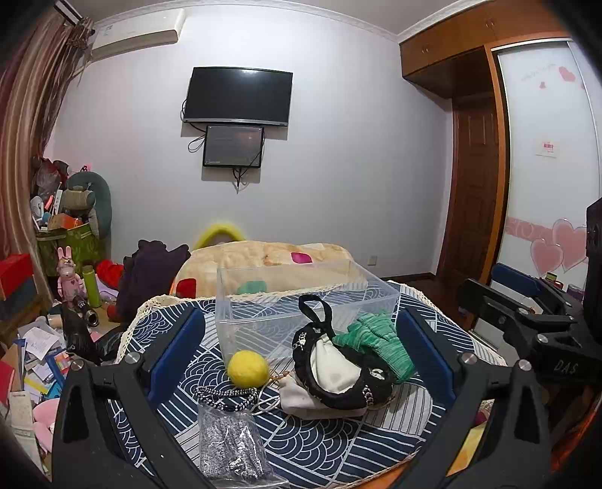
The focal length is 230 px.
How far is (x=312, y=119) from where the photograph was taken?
5.071 feet

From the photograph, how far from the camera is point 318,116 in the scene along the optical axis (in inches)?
60.88

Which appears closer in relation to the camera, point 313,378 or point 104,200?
point 313,378

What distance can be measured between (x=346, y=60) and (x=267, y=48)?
0.66m

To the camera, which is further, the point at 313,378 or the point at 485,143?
the point at 485,143

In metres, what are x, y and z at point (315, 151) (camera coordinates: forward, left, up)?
(1.618, -0.102, 0.679)

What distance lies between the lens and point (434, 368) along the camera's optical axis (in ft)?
0.23

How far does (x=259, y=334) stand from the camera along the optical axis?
25.4 cm

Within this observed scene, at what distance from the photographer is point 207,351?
0.912 feet

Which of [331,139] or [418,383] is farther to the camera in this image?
[331,139]

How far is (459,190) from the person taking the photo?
1891mm

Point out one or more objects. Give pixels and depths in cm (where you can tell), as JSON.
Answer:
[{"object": "beige blanket", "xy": [263, 260], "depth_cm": 84.5}, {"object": "wooden door", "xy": [474, 188], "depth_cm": 169.3}, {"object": "green knit glove", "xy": [380, 342], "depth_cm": 22.4}, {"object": "yellow ball", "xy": [248, 369], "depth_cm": 22.1}, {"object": "black-and-white pouch", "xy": [339, 372], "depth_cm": 18.5}, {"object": "clear plastic bin", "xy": [263, 335]}]

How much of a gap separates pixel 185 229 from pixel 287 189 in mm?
796

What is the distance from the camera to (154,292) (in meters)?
0.62

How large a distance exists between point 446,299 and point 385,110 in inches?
70.79

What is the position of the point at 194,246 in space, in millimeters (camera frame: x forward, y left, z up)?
(1548, 775, -24)

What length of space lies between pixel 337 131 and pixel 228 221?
1058mm

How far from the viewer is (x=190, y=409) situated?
183 millimetres
